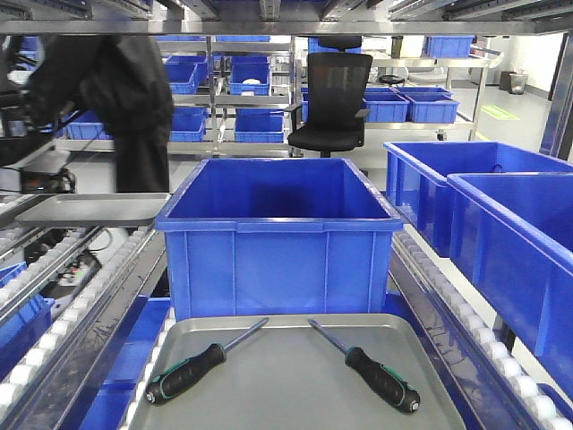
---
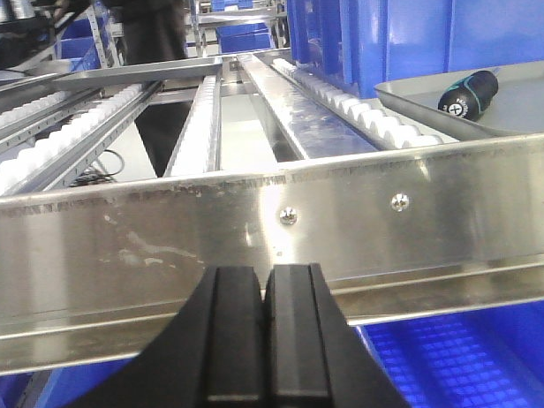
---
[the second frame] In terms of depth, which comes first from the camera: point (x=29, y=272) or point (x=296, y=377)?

Point (x=296, y=377)

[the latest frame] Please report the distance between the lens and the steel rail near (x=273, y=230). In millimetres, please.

221 mm

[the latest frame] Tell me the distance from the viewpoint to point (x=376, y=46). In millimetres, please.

442 mm

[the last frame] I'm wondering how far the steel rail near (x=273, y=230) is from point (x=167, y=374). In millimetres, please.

152 mm

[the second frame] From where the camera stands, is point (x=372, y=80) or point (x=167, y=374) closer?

Point (x=167, y=374)

